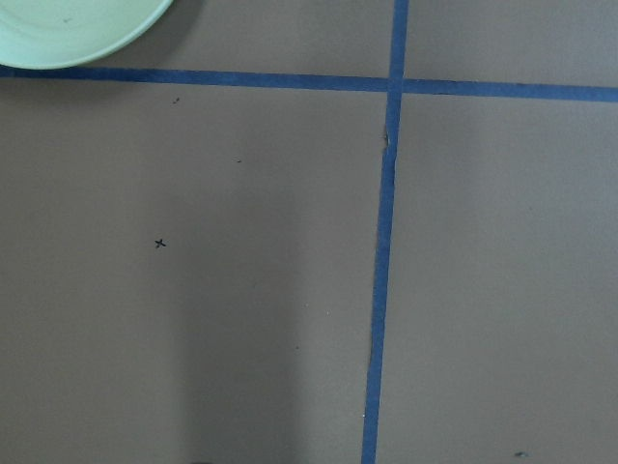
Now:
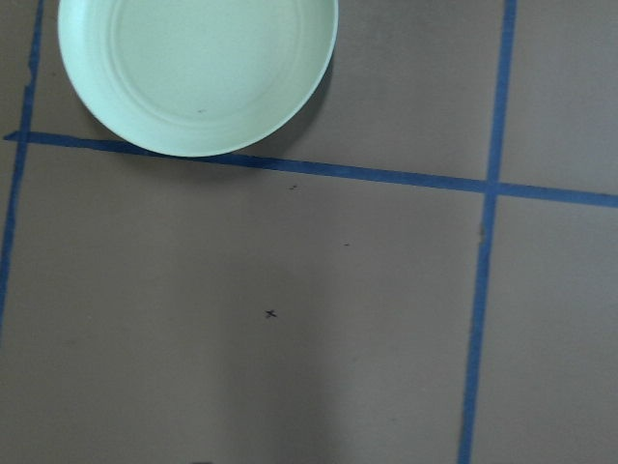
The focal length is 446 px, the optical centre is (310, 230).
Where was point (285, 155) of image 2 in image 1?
[164, 64]
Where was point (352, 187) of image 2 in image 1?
[241, 95]
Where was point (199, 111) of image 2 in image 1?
[64, 21]
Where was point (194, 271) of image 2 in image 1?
[75, 201]
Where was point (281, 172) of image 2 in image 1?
[161, 84]
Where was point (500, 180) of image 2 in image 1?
[405, 76]
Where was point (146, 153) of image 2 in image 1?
[11, 73]
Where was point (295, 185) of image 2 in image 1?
[178, 97]
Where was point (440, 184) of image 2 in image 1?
[338, 85]
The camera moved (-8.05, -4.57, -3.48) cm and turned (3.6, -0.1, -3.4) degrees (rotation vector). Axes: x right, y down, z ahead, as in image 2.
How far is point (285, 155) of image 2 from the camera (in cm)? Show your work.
In image 1: (164, 64)
Lens distortion: small
Corrected for the turn = (164, 64) rotated by (-3.6, 0.1, 3.4) degrees = (177, 87)
Parallax in x = 177 − 285 = -108 px
Pixels from centre = 177 − 310 = -133 px
Depth = (focal length × move right − pixels from centre × move ahead) / parallax = (446 × (-8.05) − (-133) × (-3.48)) / (-108) = (-3590.3 − 462.84) / (-108) = -4053.14 / (-108) = 37.5 cm
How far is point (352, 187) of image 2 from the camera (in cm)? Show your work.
In image 1: (241, 95)
Lens distortion: small
Corrected for the turn = (241, 95) rotated by (-3.6, 0.1, 3.4) degrees = (250, 121)
Parallax in x = 250 − 352 = -102 px
Pixels from centre = 250 − 310 = -60 px
Depth = (focal length × move right − pixels from centre × move ahead) / parallax = (446 × (-8.05) − (-60) × (-3.48)) / (-102) = (-3590.3 − 208.8) / (-102) = -3799.1 / (-102) = 37.2 cm
